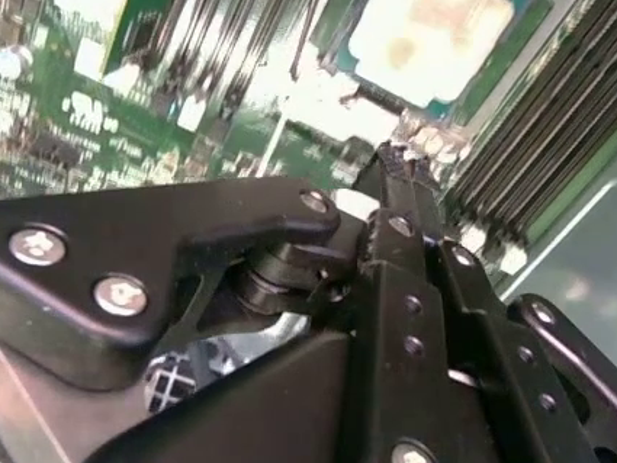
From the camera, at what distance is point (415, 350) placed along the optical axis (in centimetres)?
8.3

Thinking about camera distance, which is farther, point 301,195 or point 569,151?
point 569,151

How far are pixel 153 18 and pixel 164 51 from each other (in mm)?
17

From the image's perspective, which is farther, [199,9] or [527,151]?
[527,151]

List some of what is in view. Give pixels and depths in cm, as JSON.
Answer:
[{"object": "cpu", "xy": [444, 6], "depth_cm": 17.8}]

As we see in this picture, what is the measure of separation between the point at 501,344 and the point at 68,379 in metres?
0.063

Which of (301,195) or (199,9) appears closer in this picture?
(301,195)

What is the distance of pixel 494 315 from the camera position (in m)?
0.100

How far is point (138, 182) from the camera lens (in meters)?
0.236

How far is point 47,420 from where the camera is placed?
66 millimetres

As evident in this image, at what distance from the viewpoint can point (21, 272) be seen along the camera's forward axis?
0.221 ft

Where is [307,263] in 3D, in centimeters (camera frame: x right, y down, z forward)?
(0.0, 0.6, 11.3)

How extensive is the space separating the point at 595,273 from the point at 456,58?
9.3cm

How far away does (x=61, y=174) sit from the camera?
23.6 centimetres

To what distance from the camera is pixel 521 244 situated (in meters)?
0.224

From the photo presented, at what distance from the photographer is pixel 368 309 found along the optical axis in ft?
0.291

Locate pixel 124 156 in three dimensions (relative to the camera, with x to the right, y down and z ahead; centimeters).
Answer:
(-7.1, -2.9, 22.9)

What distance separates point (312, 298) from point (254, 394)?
46 millimetres
